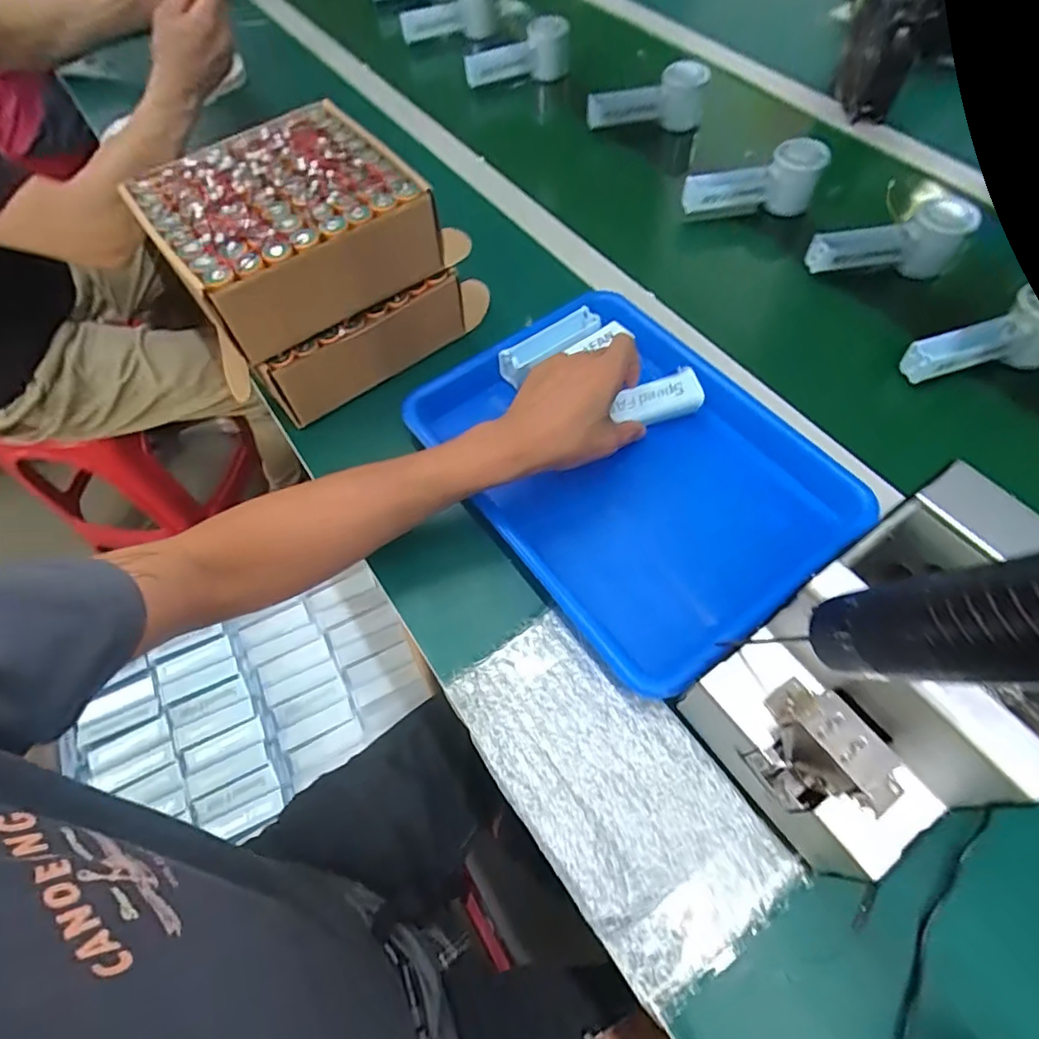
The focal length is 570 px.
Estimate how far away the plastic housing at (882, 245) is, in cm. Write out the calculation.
Edges: (808, 272), (982, 218)
Physical span ≈ 18.2 cm
Span in the image = √((982 - 808)² + (272 - 218)²) = 182 px
Depth = focal length · physical span / span in the image = 570 · 18.2 / 182 = 57.0 cm
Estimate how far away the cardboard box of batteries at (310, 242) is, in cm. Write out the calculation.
Edges: (197, 304), (424, 180)
Physical span ≈ 22.1 cm
Span in the image = √((424 - 197)² + (304 - 180)²) = 259 px
Depth = focal length · physical span / span in the image = 570 · 22.1 / 259 = 48.6 cm
